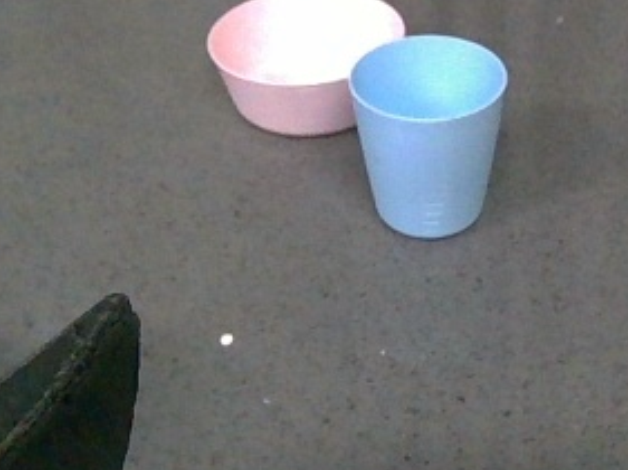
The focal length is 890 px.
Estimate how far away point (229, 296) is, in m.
0.416
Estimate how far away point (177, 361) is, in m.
0.383
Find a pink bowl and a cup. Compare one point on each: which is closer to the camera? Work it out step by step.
Pink bowl: pixel (287, 48), depth ≈ 58.4 cm
Cup: pixel (425, 92), depth ≈ 46.8 cm
Depths: 46.8 < 58.4
Answer: cup
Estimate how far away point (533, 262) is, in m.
0.433
